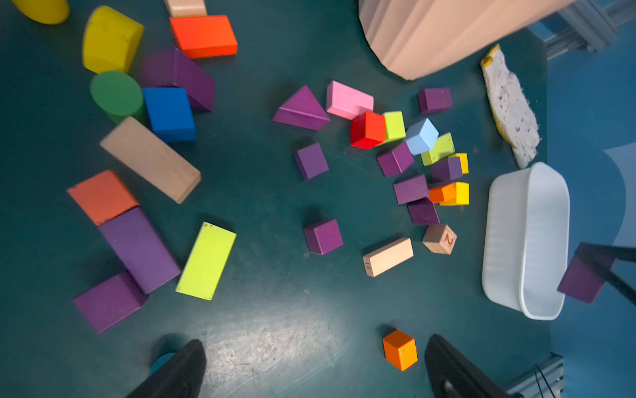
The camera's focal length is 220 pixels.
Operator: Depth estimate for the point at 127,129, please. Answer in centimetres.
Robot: 16.3 centimetres.
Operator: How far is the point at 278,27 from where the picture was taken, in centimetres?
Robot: 24.3 centimetres.
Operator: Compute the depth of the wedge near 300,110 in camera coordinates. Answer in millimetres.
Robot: 223 millimetres.
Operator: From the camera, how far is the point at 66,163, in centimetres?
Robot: 16.9 centimetres.
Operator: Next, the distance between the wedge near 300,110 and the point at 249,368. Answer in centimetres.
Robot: 24.8 centimetres.
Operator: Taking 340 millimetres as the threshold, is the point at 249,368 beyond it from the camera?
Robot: No.
